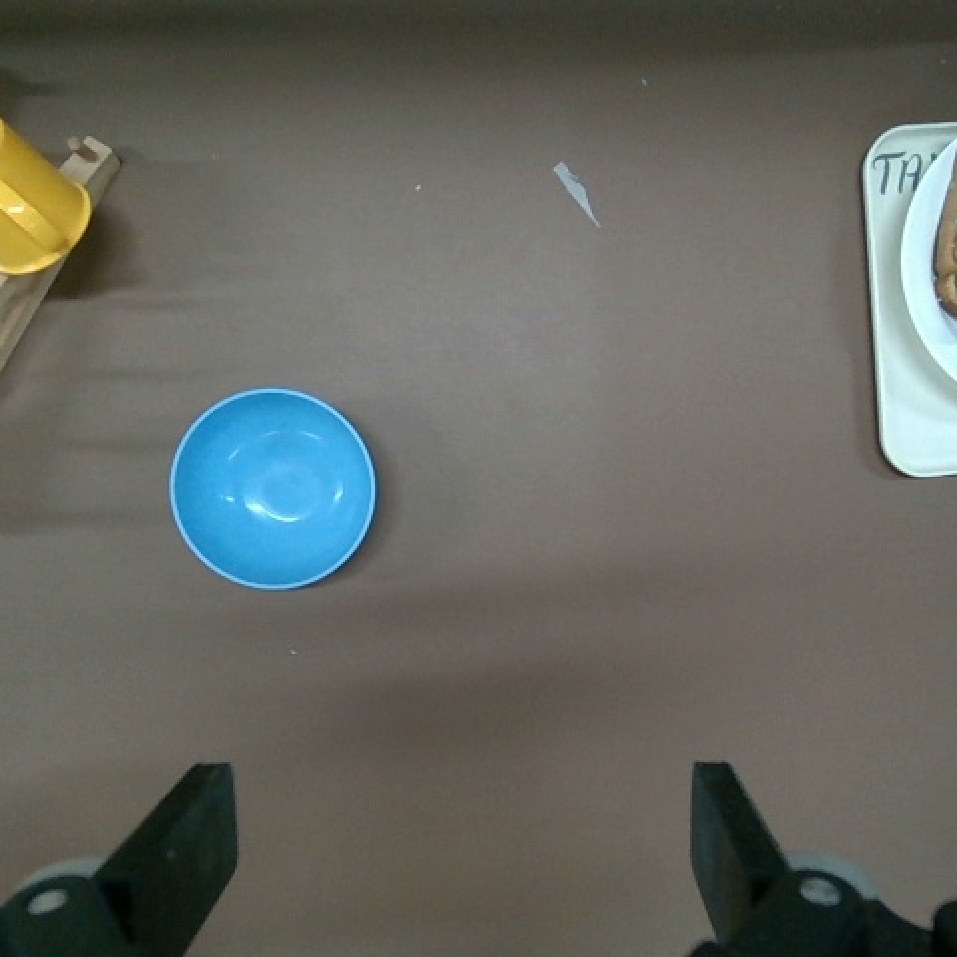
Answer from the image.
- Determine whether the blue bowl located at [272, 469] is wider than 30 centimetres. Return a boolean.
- false
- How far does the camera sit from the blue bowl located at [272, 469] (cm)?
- The blue bowl located at [272, 469] sits 55.0 centimetres from the camera.
